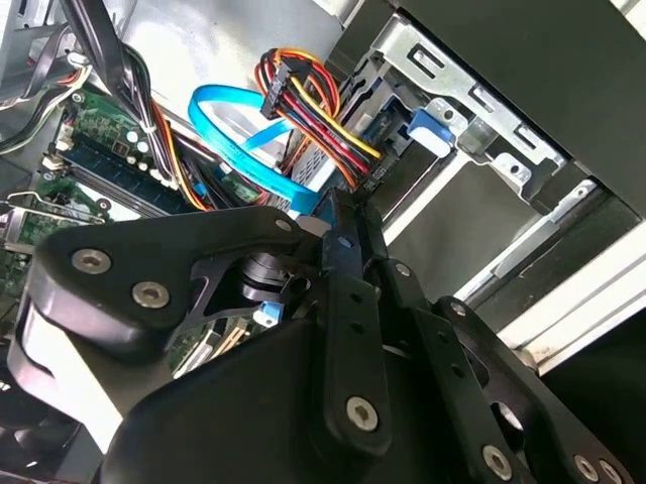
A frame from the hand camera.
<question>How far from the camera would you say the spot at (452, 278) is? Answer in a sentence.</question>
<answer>Looking through the camera, the spot at (452, 278) is about 0.195 metres away.</answer>
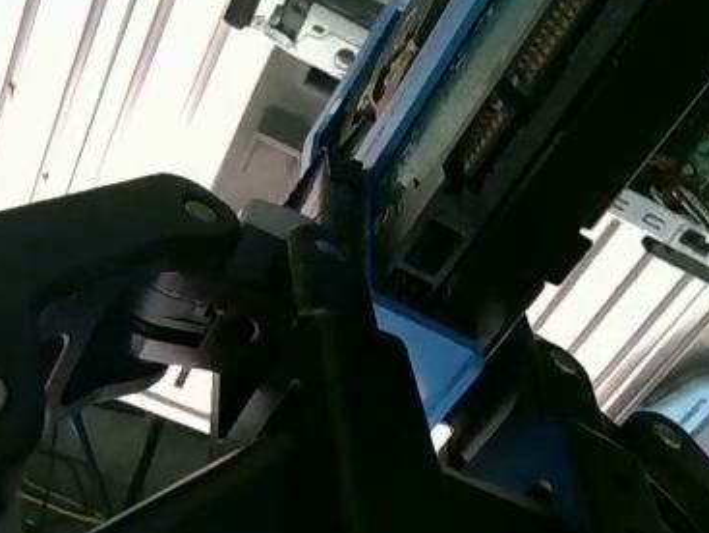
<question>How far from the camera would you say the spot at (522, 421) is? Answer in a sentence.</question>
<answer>Looking through the camera, the spot at (522, 421) is about 0.116 metres away.</answer>
